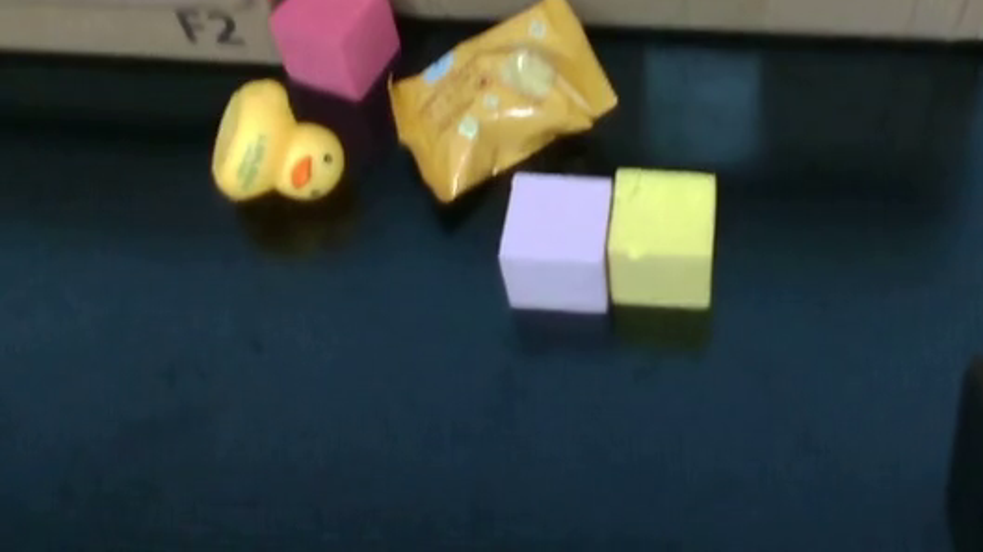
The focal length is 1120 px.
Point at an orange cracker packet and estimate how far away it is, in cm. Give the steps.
Position in the image: (523, 86)
Edges: (414, 155), (588, 43)
Size in the image = sqrt((588 - 414)**2 + (155 - 43)**2) = 207 px
Physical size ~ 8.2 cm
Depth = focal length * physical size / size in the image = 1120 * 8.2 / 207 = 44.4 cm
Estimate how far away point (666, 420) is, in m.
0.379
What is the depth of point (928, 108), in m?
0.462
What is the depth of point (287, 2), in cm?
46.5
